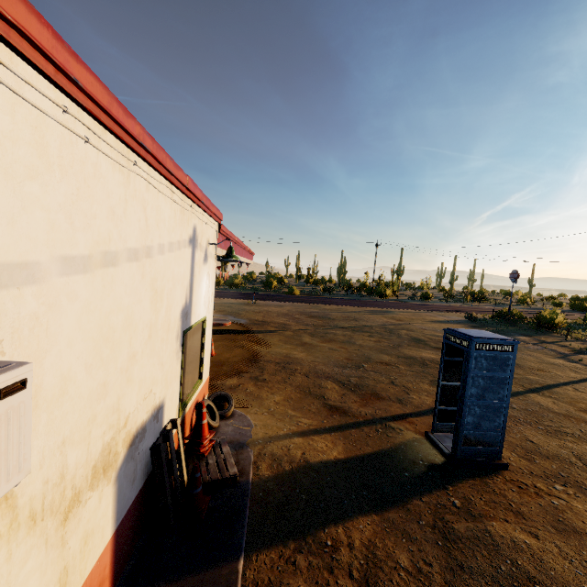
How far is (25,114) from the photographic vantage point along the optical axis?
1687 millimetres

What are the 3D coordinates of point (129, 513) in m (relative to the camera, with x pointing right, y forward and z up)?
(-1.97, 3.54, -2.65)

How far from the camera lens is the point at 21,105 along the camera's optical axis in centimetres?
166

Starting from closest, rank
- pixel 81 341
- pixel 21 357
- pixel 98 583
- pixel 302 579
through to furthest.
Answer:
pixel 21 357, pixel 81 341, pixel 98 583, pixel 302 579

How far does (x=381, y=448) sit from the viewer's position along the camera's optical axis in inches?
257

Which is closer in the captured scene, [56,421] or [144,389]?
[56,421]

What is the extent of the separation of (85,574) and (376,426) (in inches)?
248

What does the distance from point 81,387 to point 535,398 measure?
1287 centimetres

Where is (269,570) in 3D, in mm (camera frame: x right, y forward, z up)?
(-305, 3686, -3484)

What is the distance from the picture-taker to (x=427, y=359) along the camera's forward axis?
44.5 feet

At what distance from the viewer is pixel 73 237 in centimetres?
217

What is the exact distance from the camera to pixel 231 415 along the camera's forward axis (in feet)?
24.2

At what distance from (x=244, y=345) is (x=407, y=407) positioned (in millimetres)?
8047

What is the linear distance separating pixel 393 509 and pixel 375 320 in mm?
18873

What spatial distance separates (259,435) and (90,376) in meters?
4.91

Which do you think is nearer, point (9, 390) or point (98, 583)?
point (9, 390)

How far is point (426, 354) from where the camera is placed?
47.5ft

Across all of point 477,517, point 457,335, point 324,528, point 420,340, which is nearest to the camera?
point 324,528

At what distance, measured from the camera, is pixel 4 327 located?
1660 millimetres

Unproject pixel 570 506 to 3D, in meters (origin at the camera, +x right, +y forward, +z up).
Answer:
(4.90, 5.20, -3.78)

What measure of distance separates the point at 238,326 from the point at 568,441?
15371mm

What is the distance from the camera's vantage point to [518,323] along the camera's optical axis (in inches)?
982

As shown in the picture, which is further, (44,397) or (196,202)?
(196,202)
